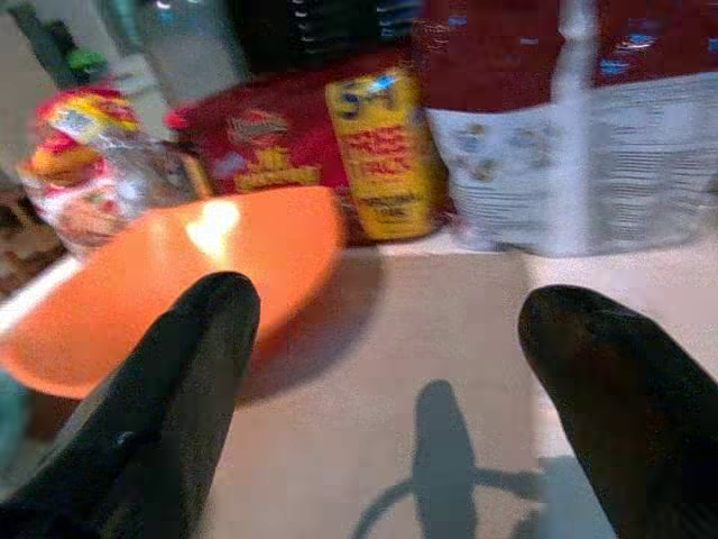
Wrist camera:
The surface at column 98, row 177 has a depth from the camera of 40.1 cm.
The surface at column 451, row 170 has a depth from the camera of 27.9 cm.
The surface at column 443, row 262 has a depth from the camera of 30.0 cm.
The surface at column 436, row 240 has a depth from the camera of 32.2 cm.
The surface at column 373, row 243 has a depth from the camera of 33.7 cm.
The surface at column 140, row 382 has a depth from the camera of 6.2 cm.
